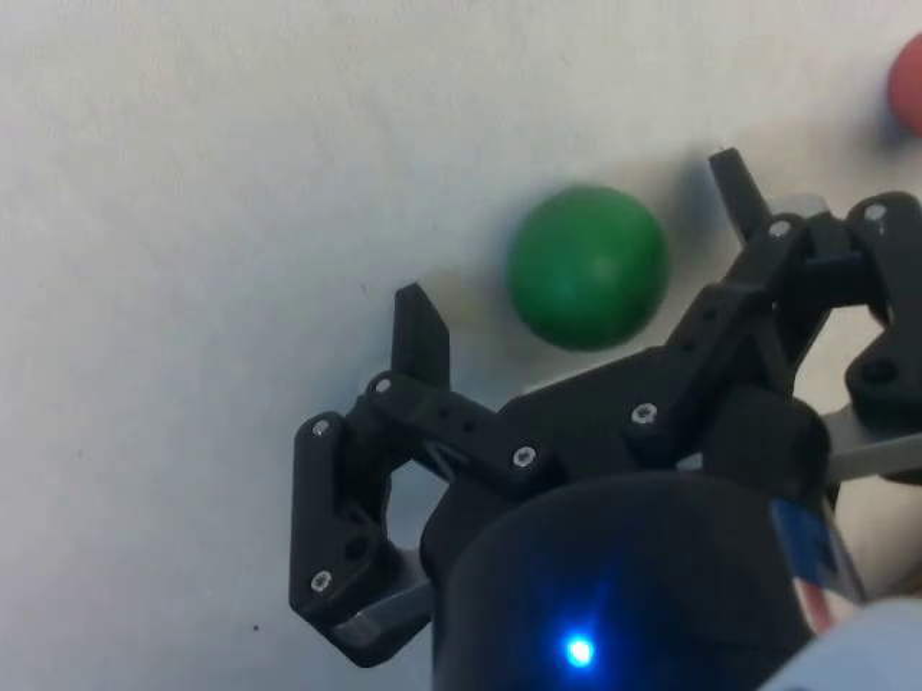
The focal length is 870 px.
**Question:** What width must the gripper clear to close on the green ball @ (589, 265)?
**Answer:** roughly 4.2 centimeters

